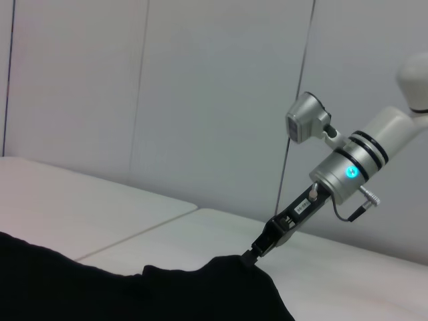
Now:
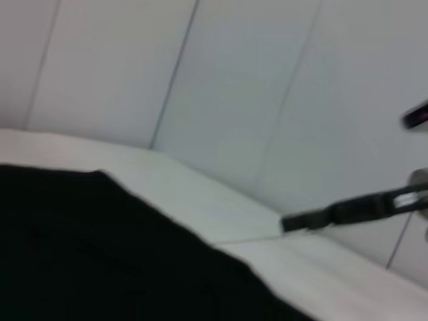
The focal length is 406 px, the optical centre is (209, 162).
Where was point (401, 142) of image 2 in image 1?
[259, 97]
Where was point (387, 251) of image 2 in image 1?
[269, 206]
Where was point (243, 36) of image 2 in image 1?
[74, 10]
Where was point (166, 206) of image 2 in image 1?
[14, 230]
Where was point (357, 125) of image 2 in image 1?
[214, 88]
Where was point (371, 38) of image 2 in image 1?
out of view
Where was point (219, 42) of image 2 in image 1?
[47, 21]
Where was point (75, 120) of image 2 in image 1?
out of view
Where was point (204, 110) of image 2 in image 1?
[50, 102]
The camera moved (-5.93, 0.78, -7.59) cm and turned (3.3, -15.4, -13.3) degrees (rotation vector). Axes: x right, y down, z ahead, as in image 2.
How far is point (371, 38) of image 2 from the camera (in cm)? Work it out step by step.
Same point in image 1: out of view, so can't triangulate
Estimated depth ≈ 91.6 cm
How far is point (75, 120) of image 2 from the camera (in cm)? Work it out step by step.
Same point in image 1: out of view, so can't triangulate
Estimated depth ≈ 104.6 cm
